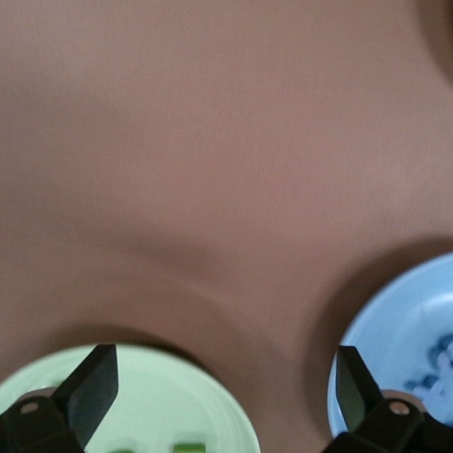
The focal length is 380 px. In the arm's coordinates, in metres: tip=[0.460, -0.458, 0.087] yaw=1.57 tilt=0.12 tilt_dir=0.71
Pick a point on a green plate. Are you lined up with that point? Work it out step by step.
Green plate: at (168, 404)
Spot straight below the gripper: (224, 291)
Offset right in the image ≈ -0.043 m
Offset up in the image ≈ -0.082 m
Image right, in the arm's axes = (cos(yaw), sin(yaw)) = (cos(1.57), sin(1.57)) = (0.001, 1.000)
Image up, in the arm's axes = (-sin(yaw), cos(yaw)) = (-1.000, 0.001)
Move = offset right × image right + offset up × image up = -0.043 × (0.001, 1.000) + (-0.082) × (-1.000, 0.001) = (0.082, -0.043) m
New position = tip + move = (0.460, -0.458) + (0.082, -0.043) = (0.542, -0.501) m
Distance to move = √(0.082² + (-0.043)²) = 0.093 m
Lined up (within 0.02 m)? 0.093 ≥ 0.02, so no
